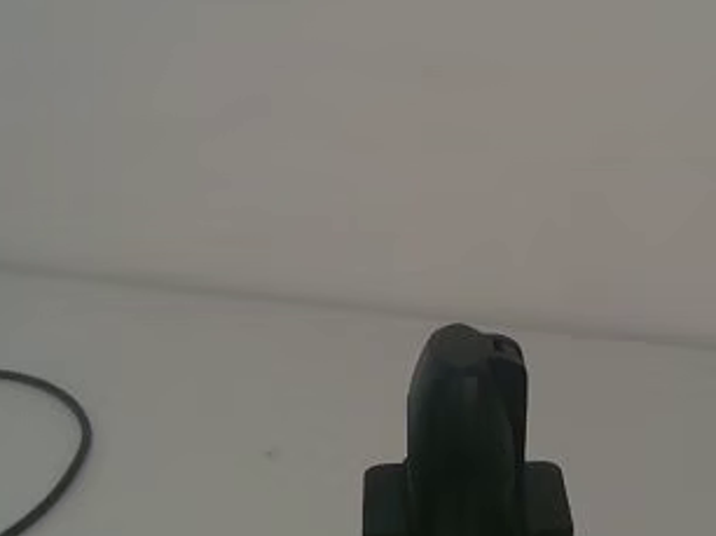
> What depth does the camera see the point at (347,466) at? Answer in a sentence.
The camera is separated from the point at (347,466) by 46.2 centimeters.
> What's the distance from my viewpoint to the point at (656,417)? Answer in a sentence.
In this image, the depth of the point at (656,417) is roughly 50.0 centimeters.
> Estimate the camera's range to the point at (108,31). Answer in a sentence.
Measured from the camera, the point at (108,31) is 59.0 centimeters away.
